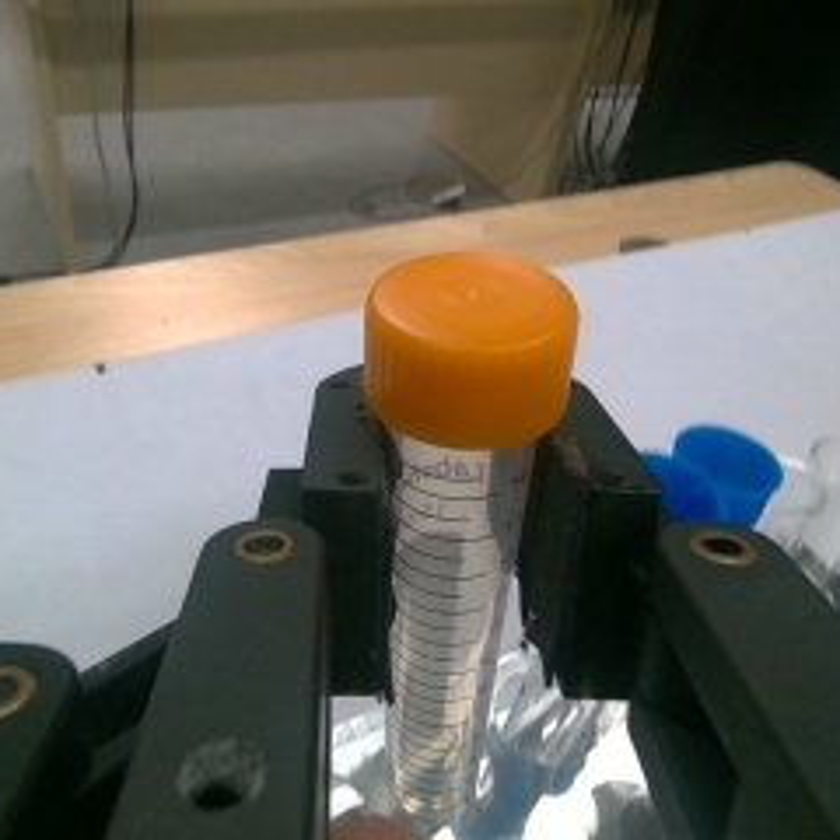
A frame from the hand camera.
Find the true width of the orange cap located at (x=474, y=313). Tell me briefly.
Around 2.4 cm across.

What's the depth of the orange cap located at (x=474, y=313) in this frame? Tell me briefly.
The depth is 8.6 cm.

